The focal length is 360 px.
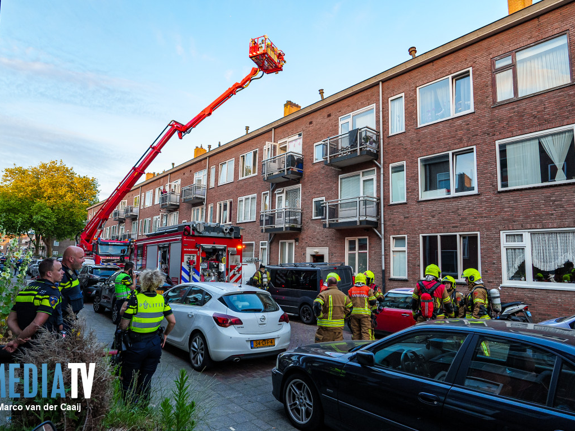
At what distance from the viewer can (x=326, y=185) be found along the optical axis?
18.2 m

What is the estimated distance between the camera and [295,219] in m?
19.0

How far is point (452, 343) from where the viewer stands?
313cm

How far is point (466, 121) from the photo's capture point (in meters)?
13.1

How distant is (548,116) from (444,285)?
8.13 metres

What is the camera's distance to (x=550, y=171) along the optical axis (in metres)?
11.1

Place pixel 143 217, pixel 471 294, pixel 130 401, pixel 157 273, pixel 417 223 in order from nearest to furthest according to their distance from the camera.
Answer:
pixel 130 401, pixel 157 273, pixel 471 294, pixel 417 223, pixel 143 217

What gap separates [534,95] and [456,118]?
8.20 ft

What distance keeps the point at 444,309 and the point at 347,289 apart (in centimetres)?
566

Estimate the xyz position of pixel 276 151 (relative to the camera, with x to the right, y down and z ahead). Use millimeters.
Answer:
(-681, -3917, 21894)

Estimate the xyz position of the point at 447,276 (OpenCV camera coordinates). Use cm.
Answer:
(317, 121, 709)

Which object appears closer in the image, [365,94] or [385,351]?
[385,351]

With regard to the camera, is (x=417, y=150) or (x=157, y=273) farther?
(x=417, y=150)

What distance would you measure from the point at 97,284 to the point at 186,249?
11.5 ft

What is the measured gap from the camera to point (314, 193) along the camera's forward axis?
18773mm

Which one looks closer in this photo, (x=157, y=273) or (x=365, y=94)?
(x=157, y=273)

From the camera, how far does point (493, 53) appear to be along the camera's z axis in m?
12.7

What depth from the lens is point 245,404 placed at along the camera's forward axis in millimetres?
4773

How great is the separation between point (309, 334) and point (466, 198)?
760 centimetres

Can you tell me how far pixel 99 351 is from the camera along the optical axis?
285 cm

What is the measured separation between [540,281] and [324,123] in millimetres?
12062

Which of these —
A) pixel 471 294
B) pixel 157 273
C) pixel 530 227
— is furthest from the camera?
pixel 530 227

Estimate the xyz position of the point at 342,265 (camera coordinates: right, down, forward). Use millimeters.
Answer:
(1887, 1708, 12247)
